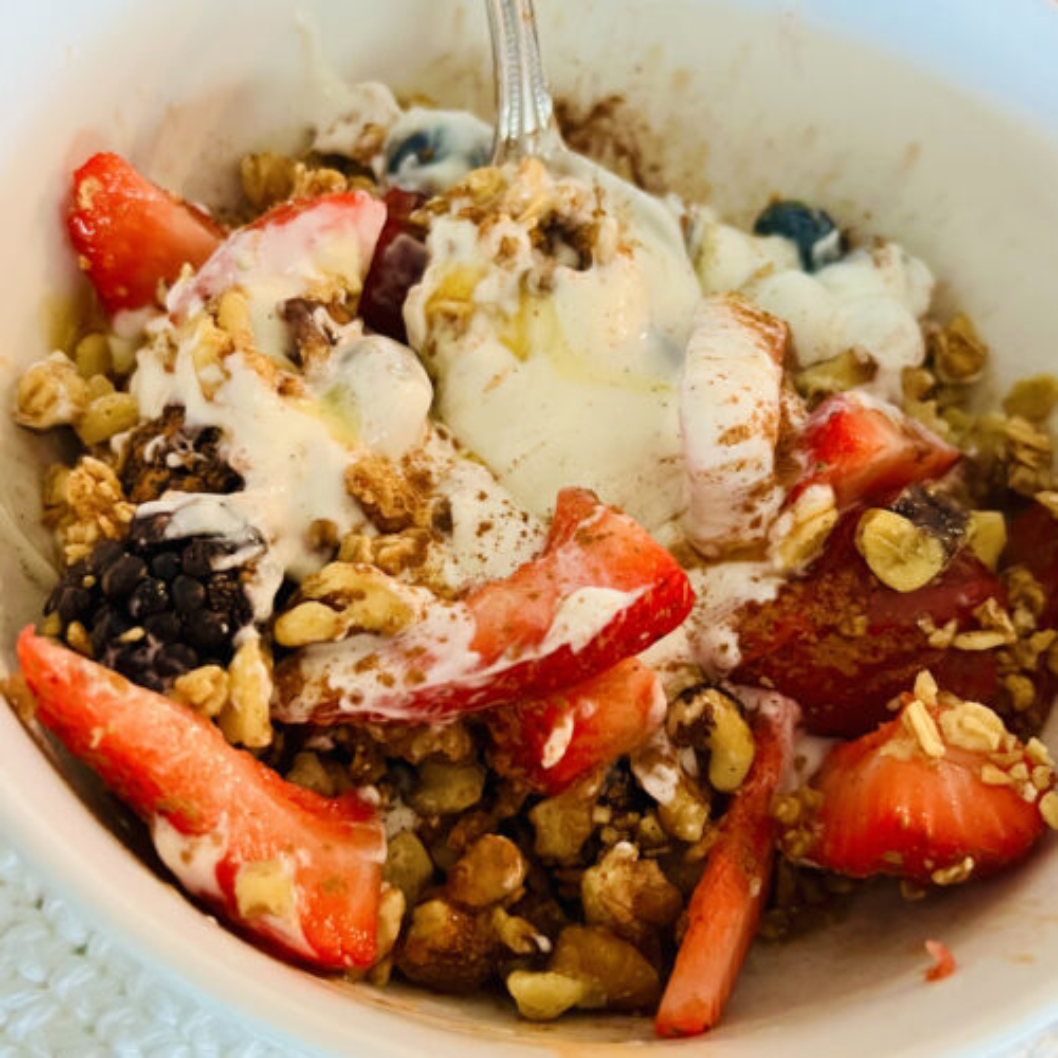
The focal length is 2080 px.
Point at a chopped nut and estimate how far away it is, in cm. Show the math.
Location: (248, 697)
Opposite edges: (246, 745), (254, 637)
Size in pixels = √((254 − 246)² + (745 − 637)²) = 108 px
Real size ≈ 1.1 cm
Distance from the camera = focal length × real size / size in pixels = 2080 × 1.1 / 108 = 21.2 cm
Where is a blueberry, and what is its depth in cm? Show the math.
Location: (803, 231)
Opposite edges: (764, 210), (843, 254)
Size in pixels = √((843 − 764)² + (254 − 210)²) = 90 px
Real size ≈ 1.2 cm
Distance from the camera = focal length × real size / size in pixels = 2080 × 1.2 / 90 = 27.7 cm
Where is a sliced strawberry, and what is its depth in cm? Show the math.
Location: (506, 629)
Opposite edges: (282, 718), (676, 561)
Size in pixels = √((676 − 282)² + (718 − 561)²) = 424 px
Real size ≈ 4.3 cm
Distance from the camera = focal length × real size / size in pixels = 2080 × 4.3 / 424 = 21.1 cm
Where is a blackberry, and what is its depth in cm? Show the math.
Location: (159, 599)
Opposite edges: (45, 612), (242, 585)
Size in pixels = √((242 − 45)² + (612 − 585)²) = 199 px
Real size ≈ 2.0 cm
Distance from the camera = focal length × real size / size in pixels = 2080 × 2.0 / 199 = 20.9 cm
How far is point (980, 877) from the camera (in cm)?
21.7
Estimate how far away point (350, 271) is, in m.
0.24
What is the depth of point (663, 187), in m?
0.29
